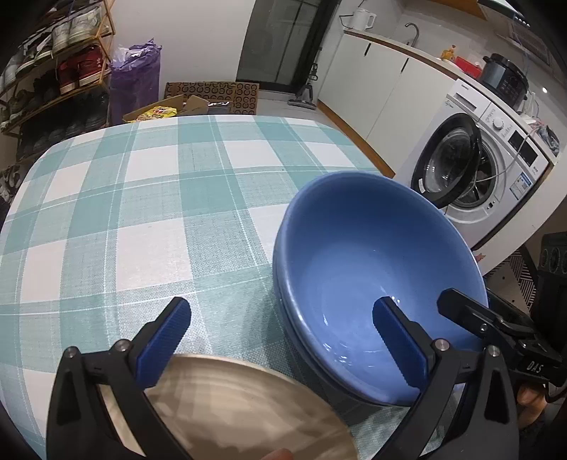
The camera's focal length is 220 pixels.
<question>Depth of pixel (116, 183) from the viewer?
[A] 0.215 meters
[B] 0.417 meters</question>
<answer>A</answer>
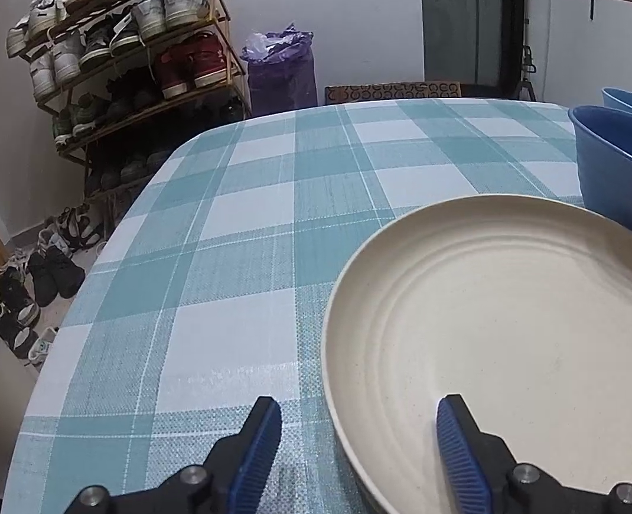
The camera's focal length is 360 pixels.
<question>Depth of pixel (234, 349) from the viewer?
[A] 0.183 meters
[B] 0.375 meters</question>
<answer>A</answer>
